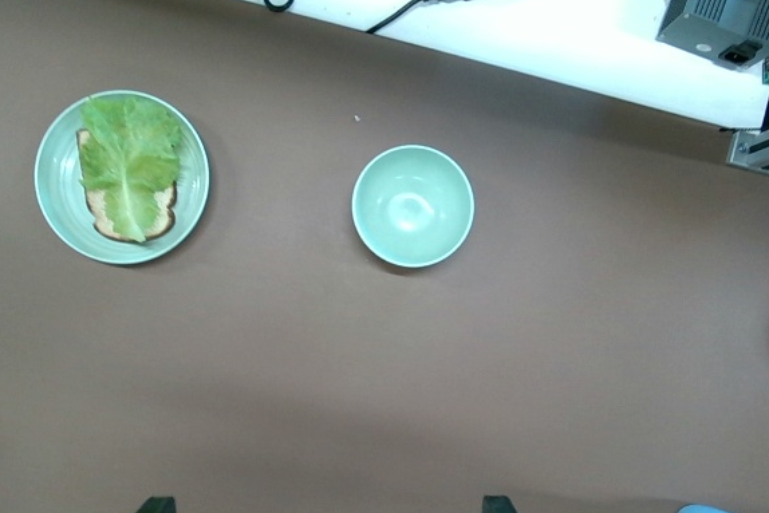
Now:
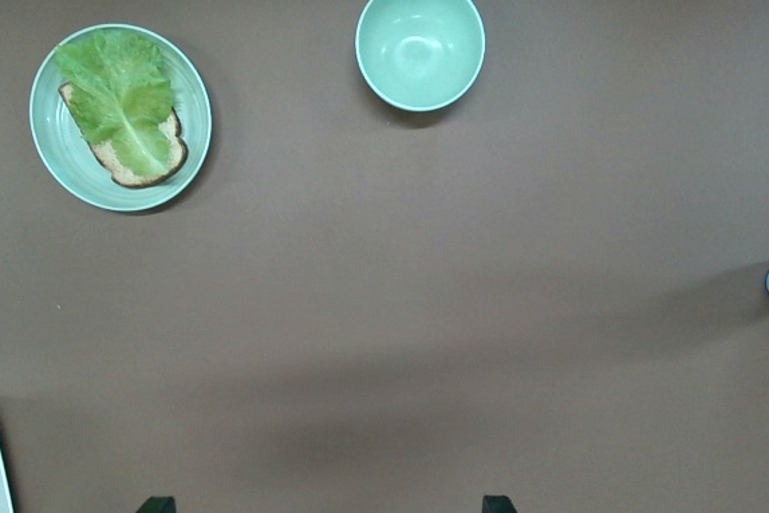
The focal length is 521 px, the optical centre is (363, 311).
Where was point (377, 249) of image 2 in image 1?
[317, 371]
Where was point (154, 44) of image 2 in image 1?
[178, 123]
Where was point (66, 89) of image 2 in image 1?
[83, 133]
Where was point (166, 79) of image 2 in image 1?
[177, 157]
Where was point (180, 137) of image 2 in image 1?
[171, 209]
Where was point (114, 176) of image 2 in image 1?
[97, 223]
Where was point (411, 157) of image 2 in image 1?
[377, 298]
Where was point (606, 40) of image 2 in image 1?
[582, 254]
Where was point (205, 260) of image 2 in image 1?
[153, 327]
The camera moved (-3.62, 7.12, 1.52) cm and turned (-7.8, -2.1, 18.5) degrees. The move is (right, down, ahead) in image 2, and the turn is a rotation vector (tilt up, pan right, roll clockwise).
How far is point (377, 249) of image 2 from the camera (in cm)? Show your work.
In image 1: (317, 371)
Lens distortion: small
Without the rotation = (317, 371) rotated by (7.8, 2.1, -18.5) degrees = (346, 309)
Parallax in y = 309 - 249 = 60 px
Pixels from centre = 309 - 311 = -2 px
Depth = (focal length × move down - pixels from centre × move ahead) / parallax = (521 × 7.12 - (-2) × 1.52) / 60 = (3709.52 - (-3.04)) / 60 = 3712.56 / 60 = 61.9 cm
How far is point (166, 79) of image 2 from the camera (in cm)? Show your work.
In image 1: (177, 157)
Lens distortion: small
Without the rotation = (177, 157) rotated by (7.8, 2.1, -18.5) degrees = (139, 148)
Parallax in y = 148 - 79 = 69 px
Pixels from centre = 148 - 311 = -163 px
Depth = (focal length × move down - pixels from centre × move ahead) / parallax = (521 × 7.12 - (-163) × 1.52) / 69 = (3709.52 - (-247.76)) / 69 = 3957.28 / 69 = 57.4 cm
